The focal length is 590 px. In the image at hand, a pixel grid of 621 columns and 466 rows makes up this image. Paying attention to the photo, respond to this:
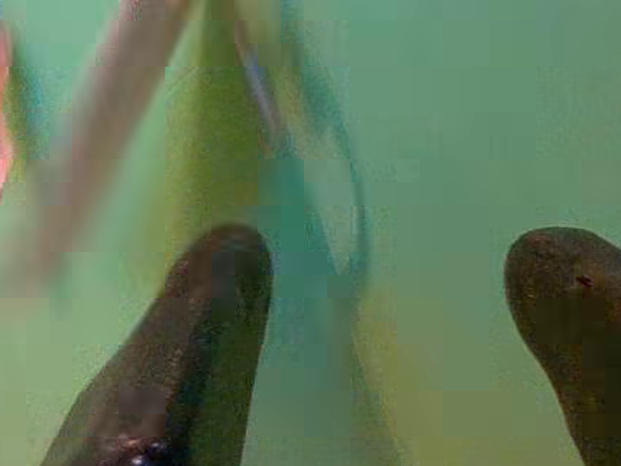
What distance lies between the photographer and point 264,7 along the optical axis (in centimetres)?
12.8

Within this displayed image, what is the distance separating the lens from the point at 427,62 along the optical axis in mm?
119

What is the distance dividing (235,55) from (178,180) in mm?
34

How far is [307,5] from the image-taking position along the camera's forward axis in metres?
0.125

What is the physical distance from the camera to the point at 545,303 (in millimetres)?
88

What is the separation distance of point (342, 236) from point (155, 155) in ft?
0.166

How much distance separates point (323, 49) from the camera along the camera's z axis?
0.126 meters

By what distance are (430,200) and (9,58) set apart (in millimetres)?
114

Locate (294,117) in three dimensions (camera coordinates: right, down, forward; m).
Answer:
(-0.003, -0.026, 0.132)

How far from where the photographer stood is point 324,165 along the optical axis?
5.22 inches

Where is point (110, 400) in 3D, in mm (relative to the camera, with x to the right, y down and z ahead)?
(-20, 17, 62)

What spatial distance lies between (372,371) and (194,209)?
0.058 metres

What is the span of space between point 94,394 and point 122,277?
3.79 inches

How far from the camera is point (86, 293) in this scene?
0.164m

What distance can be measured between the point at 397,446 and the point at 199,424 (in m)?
0.086

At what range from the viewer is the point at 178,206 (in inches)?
5.80

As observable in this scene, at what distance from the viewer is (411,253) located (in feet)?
0.424

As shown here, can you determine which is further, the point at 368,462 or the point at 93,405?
the point at 368,462

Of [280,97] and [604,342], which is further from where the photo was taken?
[280,97]

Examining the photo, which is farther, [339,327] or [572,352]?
[339,327]

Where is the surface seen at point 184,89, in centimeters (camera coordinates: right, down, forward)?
(-2.9, -3.4, 13.9)
